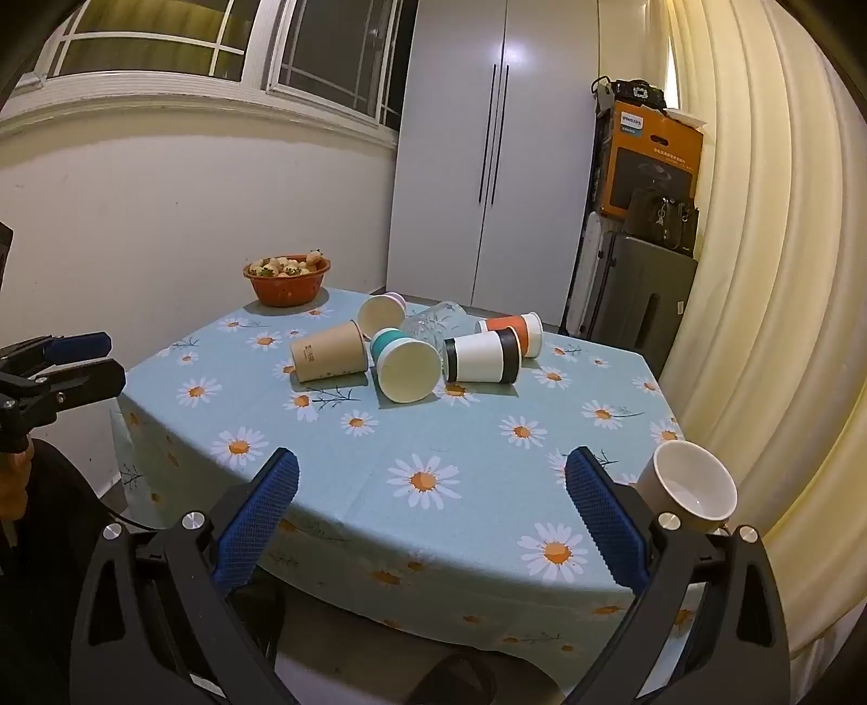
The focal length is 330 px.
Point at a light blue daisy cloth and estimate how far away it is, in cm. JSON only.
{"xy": [489, 434], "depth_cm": 35.0}
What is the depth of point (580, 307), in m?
1.482
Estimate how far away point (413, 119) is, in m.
1.424
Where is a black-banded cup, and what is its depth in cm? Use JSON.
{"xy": [483, 356], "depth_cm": 40.7}
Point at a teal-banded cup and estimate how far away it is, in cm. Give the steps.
Pixel: (405, 364)
Edge pixels: (373, 370), (440, 357)
Apparent size = √((440 − 373)² + (370 − 357)²) = 68 px
Physical size ≈ 7.6 cm
Depth = focal length × physical size / apparent size = 330 × 7.6 / 68 = 36.9 cm
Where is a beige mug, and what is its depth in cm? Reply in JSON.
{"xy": [692, 486], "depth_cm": 23.9}
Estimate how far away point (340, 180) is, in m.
1.213
